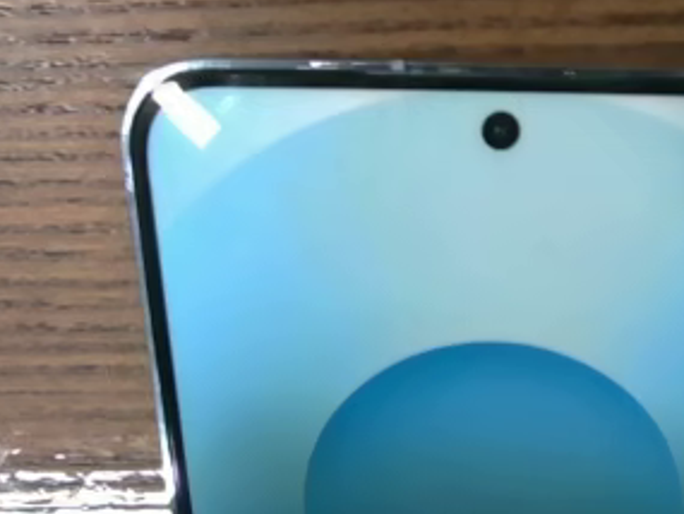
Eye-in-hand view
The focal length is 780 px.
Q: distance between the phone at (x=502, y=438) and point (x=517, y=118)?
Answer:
1.2 in
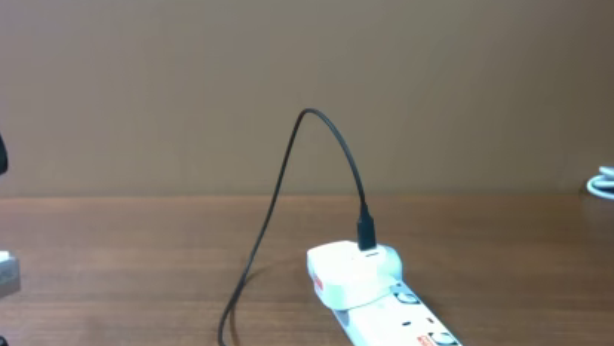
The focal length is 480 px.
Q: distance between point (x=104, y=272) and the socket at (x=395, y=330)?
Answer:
12.0 in
